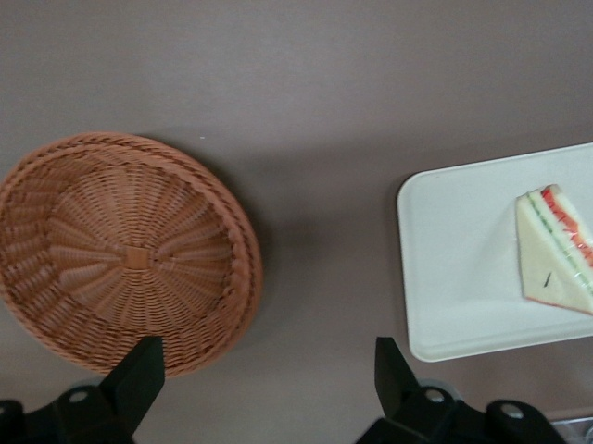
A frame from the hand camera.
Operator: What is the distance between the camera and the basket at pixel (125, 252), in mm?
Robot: approx. 427 mm
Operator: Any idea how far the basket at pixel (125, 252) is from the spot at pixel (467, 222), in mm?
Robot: approx. 414 mm
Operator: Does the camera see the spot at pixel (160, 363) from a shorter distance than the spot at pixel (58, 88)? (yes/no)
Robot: yes
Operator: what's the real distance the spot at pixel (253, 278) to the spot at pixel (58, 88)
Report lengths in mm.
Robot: approx. 289 mm
